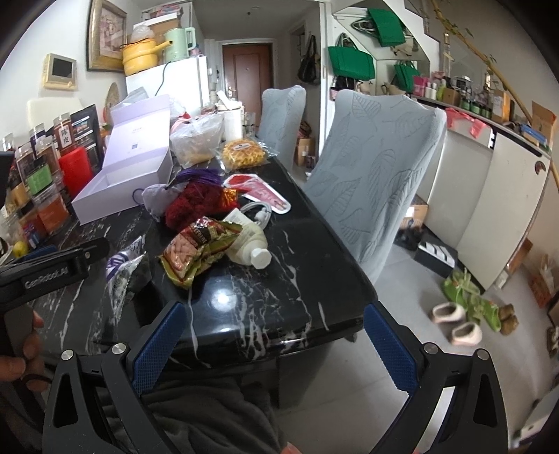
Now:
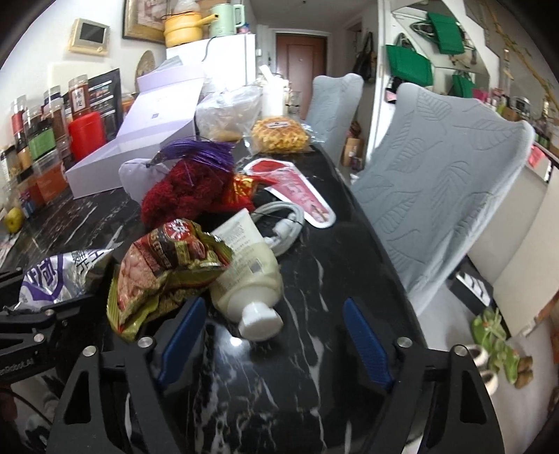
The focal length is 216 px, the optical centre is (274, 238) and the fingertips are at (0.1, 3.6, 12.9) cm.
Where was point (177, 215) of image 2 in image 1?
[195, 217]
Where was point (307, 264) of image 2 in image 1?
[278, 233]
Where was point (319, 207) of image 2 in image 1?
[279, 202]
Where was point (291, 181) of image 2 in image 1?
[258, 187]
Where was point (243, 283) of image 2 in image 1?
[246, 242]
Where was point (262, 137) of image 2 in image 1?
[231, 158]
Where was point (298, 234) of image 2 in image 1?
[269, 218]
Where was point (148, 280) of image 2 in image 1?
[193, 251]
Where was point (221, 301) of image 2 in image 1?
[236, 255]
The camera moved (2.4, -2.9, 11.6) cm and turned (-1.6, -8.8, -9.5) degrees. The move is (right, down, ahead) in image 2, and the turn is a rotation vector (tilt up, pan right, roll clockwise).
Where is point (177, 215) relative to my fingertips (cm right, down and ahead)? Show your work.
In image 1: (195, 217)
Lens distortion: small
Corrected for the turn = (195, 217) rotated by (1.6, 8.8, 9.5) degrees = (235, 202)
Parallax in x = 235 - 177 = 58 px
Pixels from centre = 235 - 274 = -39 px
Depth = (focal length * move right - pixels from centre * move ahead) / parallax = (216 * 2.4 - (-39) * 11.6) / 58 = (518.4 - (-452.4)) / 58 = 970.8 / 58 = 16.7 cm
Right of the camera ~ -8.2 cm
Down from the camera ~ -1.9 cm
From the fingertips = (right, down, depth) - fingertips = (-8.2, -1.9, 16.7) - (0.1, 3.6, 12.9) = (-8.3, -5.5, 3.8) cm
Between the fingers? no
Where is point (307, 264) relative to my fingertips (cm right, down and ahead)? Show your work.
In image 1: (278, 233)
Lens distortion: small
Corrected for the turn = (278, 233) rotated by (1.6, 8.8, 9.5) degrees = (313, 230)
Parallax in y = 230 - 264 = -34 px
Pixels from centre = 230 - 238 = -8 px
Depth = (focal length * move down - pixels from centre * move ahead) / parallax = (216 * (-2.9) - (-8) * 11.6) / (-34) = (-626.4 - (-92.8)) / (-34) = -533.6 / (-34) = 15.7 cm
Right of the camera = (x - centre x) * depth / focal length = (307 - 274) * 15.7 / 216 = 2.4 cm
Down from the camera = (y - centre y) * depth / focal length = (264 - 238) * 15.7 / 216 = 1.9 cm
From the fingertips = (right, down, depth) - fingertips = (2.4, 1.9, 15.7) - (0.1, 3.6, 12.9) = (2.3, -1.7, 2.8) cm
Between the fingers? no
